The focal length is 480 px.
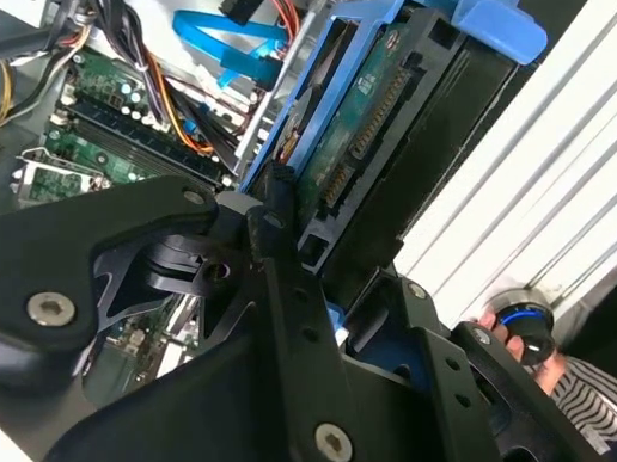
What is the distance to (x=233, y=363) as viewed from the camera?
0.251 feet

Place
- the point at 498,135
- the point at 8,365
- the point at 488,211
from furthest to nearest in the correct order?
1. the point at 488,211
2. the point at 498,135
3. the point at 8,365

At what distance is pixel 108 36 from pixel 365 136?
25.5cm

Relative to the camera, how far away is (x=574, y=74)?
400 mm

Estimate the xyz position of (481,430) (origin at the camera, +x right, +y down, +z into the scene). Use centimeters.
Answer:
(2.9, 3.3, 7.9)

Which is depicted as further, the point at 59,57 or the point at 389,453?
the point at 59,57

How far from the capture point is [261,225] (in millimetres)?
113

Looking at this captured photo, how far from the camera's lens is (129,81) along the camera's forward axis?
1.232 feet

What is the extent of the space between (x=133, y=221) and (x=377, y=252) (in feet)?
0.204

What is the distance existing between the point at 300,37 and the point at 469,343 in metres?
0.186

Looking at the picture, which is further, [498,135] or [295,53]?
[498,135]

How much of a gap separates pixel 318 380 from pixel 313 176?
0.251ft

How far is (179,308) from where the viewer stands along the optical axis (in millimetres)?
404

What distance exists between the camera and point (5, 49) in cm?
26.4

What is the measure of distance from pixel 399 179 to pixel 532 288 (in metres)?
0.444

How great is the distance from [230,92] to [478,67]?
0.263m

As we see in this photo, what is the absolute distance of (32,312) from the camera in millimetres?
62

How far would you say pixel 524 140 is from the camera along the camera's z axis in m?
0.427

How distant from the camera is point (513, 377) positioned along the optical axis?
10.8cm

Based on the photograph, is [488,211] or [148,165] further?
[488,211]

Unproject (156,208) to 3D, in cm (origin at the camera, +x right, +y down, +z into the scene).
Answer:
(-3.2, -0.5, 9.7)

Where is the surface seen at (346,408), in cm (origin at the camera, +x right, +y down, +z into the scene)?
(0.5, 2.6, 6.9)

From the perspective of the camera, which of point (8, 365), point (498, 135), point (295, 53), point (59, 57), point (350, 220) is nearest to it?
point (8, 365)
